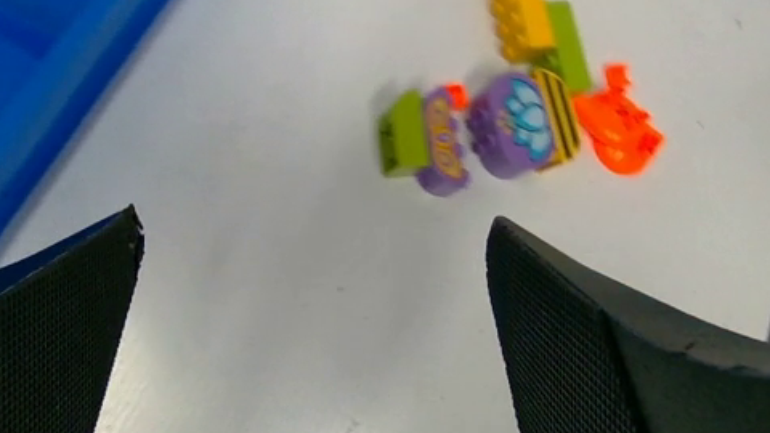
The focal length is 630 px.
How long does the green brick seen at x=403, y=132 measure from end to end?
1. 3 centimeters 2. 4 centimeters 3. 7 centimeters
2.

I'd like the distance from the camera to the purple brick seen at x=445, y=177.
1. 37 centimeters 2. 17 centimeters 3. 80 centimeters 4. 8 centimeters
1.

